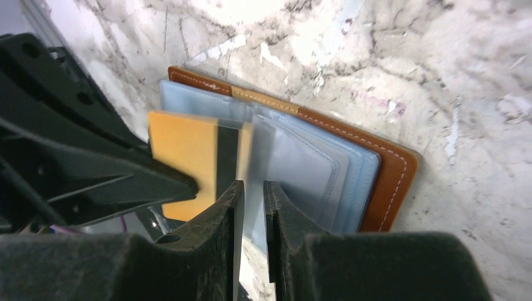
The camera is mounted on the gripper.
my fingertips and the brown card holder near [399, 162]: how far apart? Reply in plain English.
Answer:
Distance is 7.5 cm.
